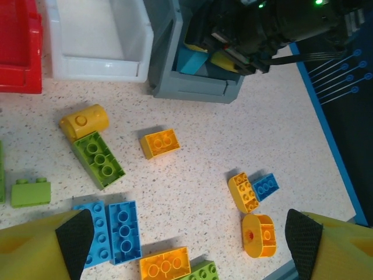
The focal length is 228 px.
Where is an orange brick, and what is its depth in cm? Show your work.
Location: (164, 265)
Opposite edges: (140, 271), (189, 260)
Apparent size = √((189 - 140)² + (271 - 260)²) = 50 px
True size ≈ 6.3 cm
Depth = focal length · true size / apparent size = 228 · 6.3 / 50 = 28.7 cm
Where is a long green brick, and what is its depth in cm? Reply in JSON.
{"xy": [97, 158], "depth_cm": 27.0}
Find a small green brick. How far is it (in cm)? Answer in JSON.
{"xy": [30, 192], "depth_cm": 21.3}
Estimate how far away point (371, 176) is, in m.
0.604
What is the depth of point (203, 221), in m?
0.338
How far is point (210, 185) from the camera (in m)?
0.366
